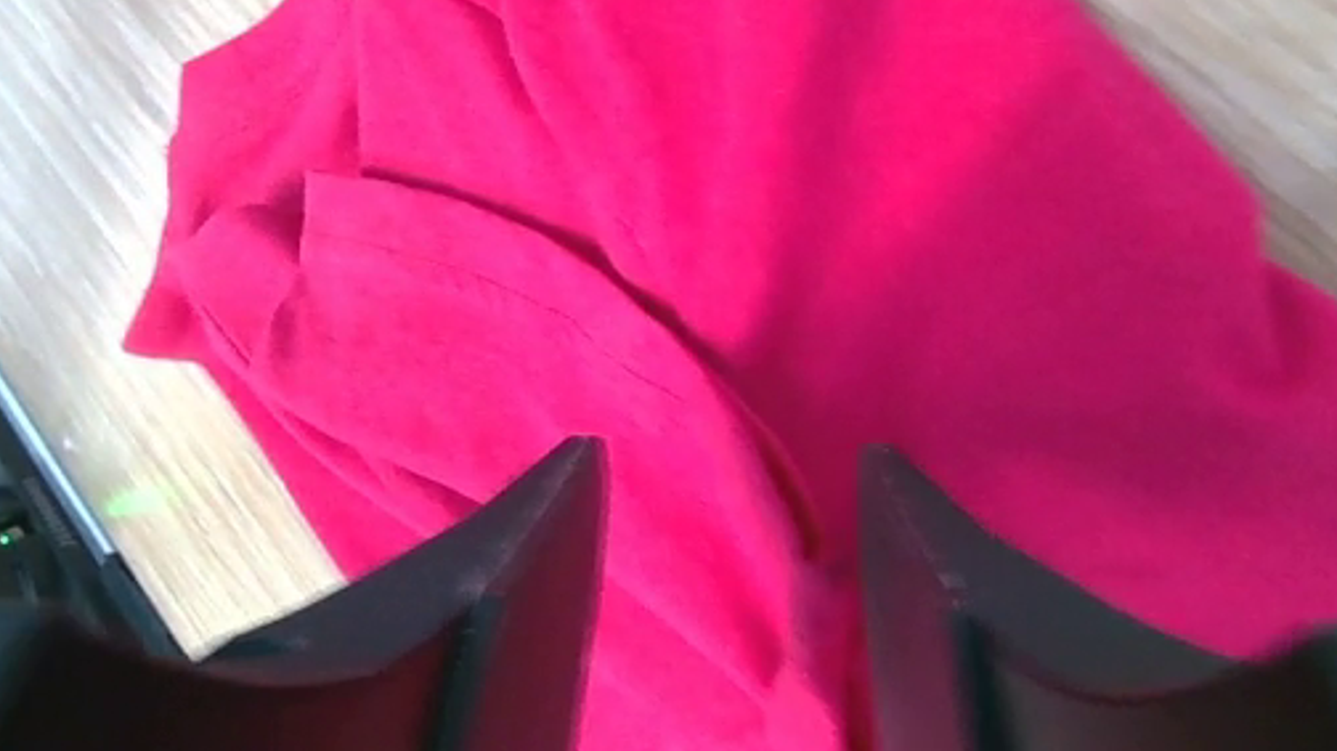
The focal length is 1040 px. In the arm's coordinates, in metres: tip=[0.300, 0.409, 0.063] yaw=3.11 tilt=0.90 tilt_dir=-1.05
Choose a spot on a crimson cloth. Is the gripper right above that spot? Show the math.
Crimson cloth: pixel (667, 123)
Going straight down, the gripper lands at: (831, 420)
Offset right in the picture ≈ -0.031 m
Offset up in the picture ≈ 0.049 m
Picture right, in the arm's axes = (cos(yaw), sin(yaw)) = (cos(3.11), sin(3.11)) = (-1.000, 0.032)
Picture up, in the arm's axes = (-sin(yaw), cos(yaw)) = (-0.032, -1.000)
Move = offset right × picture right + offset up × picture up = -0.031 × (-1.000, 0.032) + 0.049 × (-0.032, -1.000) = (0.029, -0.050) m
Target = tip + move = (0.300, 0.409) + (0.029, -0.050) = (0.329, 0.359) m
Distance to move = √(0.029² + (-0.050)²) = 0.058 m
Lined up (within 0.02 m)? 0.058 ≥ 0.02, so no
